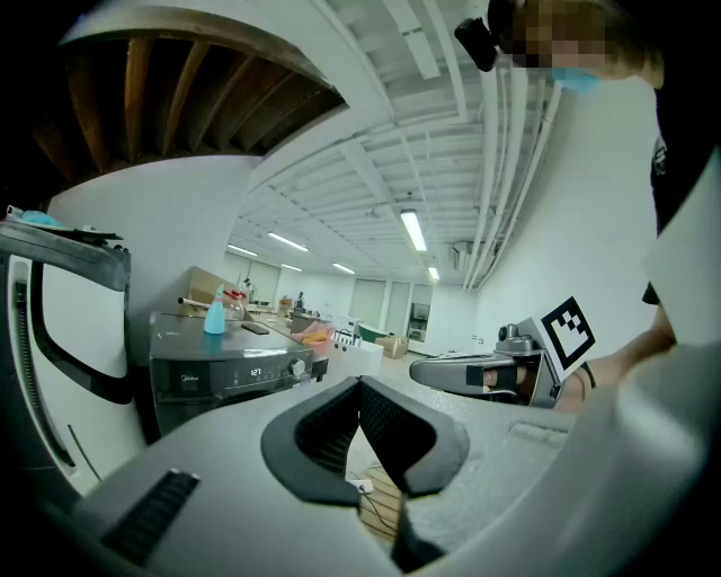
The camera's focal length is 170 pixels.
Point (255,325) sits 87 cm from the camera.
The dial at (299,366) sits 63 cm from the camera.
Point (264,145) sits 143 cm from the camera.
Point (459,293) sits 508 cm from the camera.
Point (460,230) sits 262 cm from the camera.
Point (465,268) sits 379 cm from the camera.
